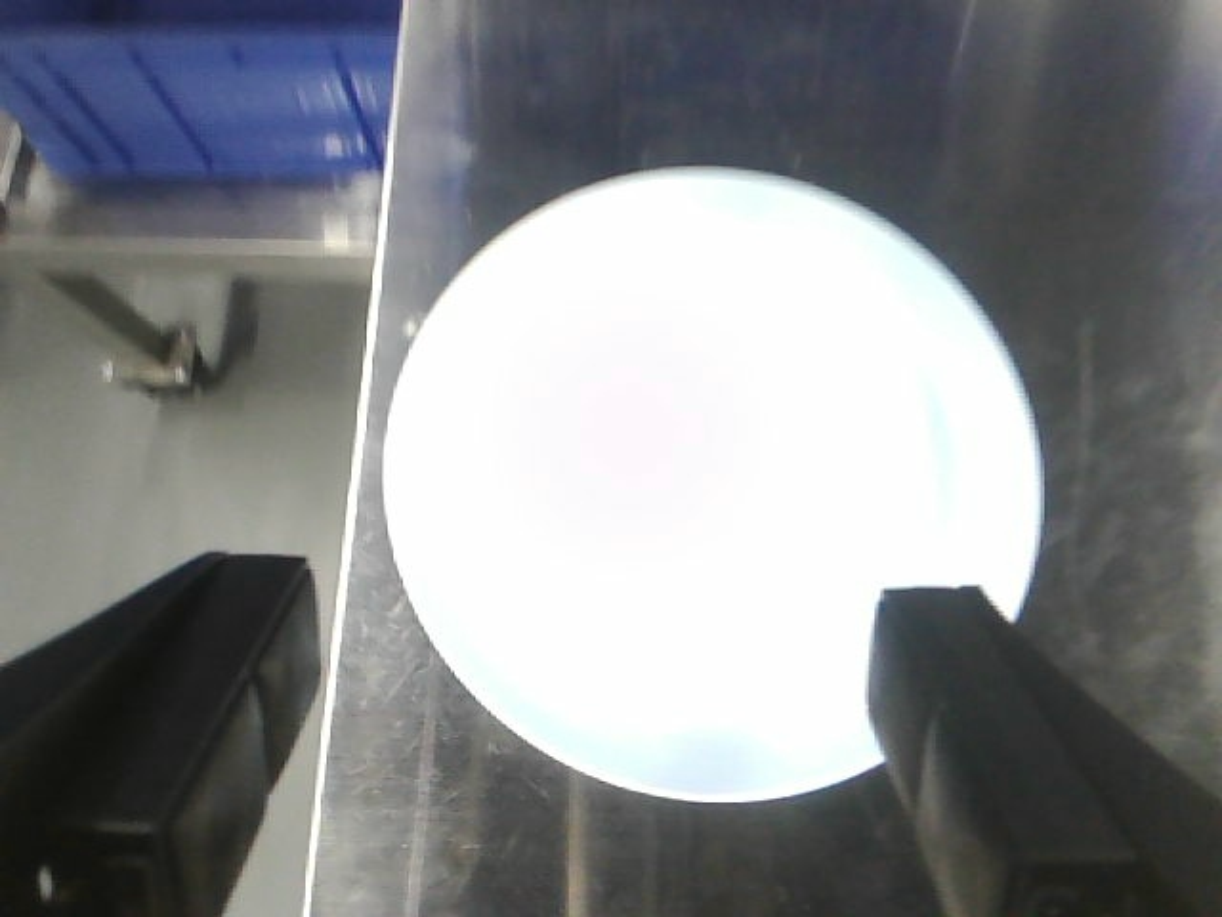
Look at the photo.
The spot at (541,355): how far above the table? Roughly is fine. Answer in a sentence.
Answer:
Relative to the table, the height of the spot at (541,355) is 0 inches.
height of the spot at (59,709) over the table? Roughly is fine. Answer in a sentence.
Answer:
Relative to the table, the height of the spot at (59,709) is 8 inches.
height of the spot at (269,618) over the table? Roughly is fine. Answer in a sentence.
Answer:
The spot at (269,618) is 7 inches above the table.
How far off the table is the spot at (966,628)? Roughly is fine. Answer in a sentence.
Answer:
Measured up from the table, the spot at (966,628) is at 7 inches.
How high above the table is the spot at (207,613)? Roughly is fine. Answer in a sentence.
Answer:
Measured up from the table, the spot at (207,613) is at 7 inches.
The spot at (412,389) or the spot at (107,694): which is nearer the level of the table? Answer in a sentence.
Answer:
The one that's lower is the spot at (412,389).
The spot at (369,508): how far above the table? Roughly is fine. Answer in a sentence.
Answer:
The spot at (369,508) is 0 inches above the table.
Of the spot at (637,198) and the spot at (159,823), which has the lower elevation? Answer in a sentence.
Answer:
Of the spot at (637,198) and the spot at (159,823), the spot at (637,198) is lower.
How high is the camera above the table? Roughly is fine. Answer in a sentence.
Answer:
The lens's height over the table is 11 inches.
